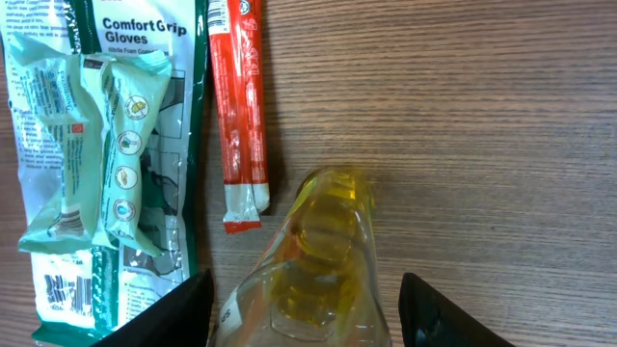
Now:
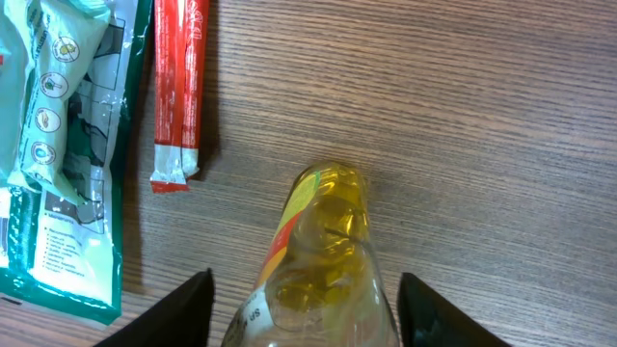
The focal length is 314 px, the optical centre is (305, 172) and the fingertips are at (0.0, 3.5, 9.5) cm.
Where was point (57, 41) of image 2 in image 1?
[128, 101]
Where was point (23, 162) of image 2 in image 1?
[107, 221]
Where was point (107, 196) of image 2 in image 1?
[182, 244]
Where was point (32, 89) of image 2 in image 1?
[109, 150]
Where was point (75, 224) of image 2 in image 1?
[154, 276]
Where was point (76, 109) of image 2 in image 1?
[146, 163]
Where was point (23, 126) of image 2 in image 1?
[104, 187]
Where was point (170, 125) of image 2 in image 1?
[238, 164]
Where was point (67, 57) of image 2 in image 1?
[138, 114]
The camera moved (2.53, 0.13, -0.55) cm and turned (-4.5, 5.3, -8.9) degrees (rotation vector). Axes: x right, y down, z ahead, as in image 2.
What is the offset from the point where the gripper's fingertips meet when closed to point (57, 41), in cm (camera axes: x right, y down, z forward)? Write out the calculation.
In image 1: (128, 101)
Lens distortion: small
Corrected for the turn = (128, 101) rotated by (4.5, -5.3, 8.9) degrees = (99, 38)
Disparity in x = 99 − 57 = 42 px
Pixels from centre = 99 − 305 = -206 px
Depth = (focal length × move right − pixels from centre × move ahead) ÷ disparity = (314 × 2.53 − (-206) × (-0.55)) ÷ 42 = (794.42 − 113.3) ÷ 42 = 681.12 ÷ 42 = 16.2 cm
Right of the camera ≈ -13.0 cm
Down from the camera ≈ -6.8 cm
Offset = (right, down, depth) − fingertips = (-13.0, -6.8, 16.2) − (0.0, 3.5, 9.5) = (-13.0, -10.3, 6.7) cm
Between the fingers? no
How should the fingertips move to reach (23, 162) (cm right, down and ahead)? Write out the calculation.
In image 1: (107, 221)
Lens distortion: small
Corrected for the turn = (107, 221) rotated by (4.5, -5.3, 8.9) degrees = (61, 163)
Disparity in x = 61 − 23 = 38 px
Pixels from centre = 61 − 305 = -244 px
Depth = (focal length × move right − pixels from centre × move ahead) ÷ disparity = (314 × 2.53 − (-244) × (-0.55)) ÷ 38 = (794.42 − 134.2) ÷ 38 = 660.22 ÷ 38 = 17.4 cm
Right of the camera ≈ -15.8 cm
Down from the camera ≈ -0.6 cm
Offset = (right, down, depth) − fingertips = (-15.8, -0.6, 17.4) − (0.0, 3.5, 9.5) = (-15.8, -4.1, 7.9) cm
Between the fingers? no
